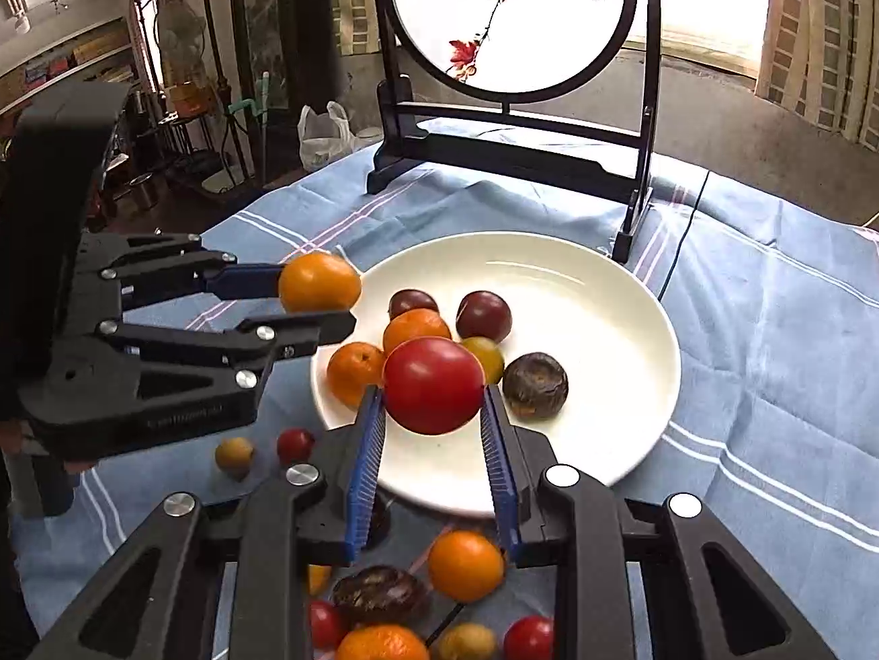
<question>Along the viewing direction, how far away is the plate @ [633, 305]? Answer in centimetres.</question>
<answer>roughly 29.4 centimetres</answer>
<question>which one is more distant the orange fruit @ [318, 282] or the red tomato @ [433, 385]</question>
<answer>the orange fruit</answer>
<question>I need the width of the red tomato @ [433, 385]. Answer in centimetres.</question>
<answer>roughly 3.0 centimetres</answer>
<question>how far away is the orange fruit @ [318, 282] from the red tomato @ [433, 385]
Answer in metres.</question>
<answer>roughly 0.093 metres</answer>
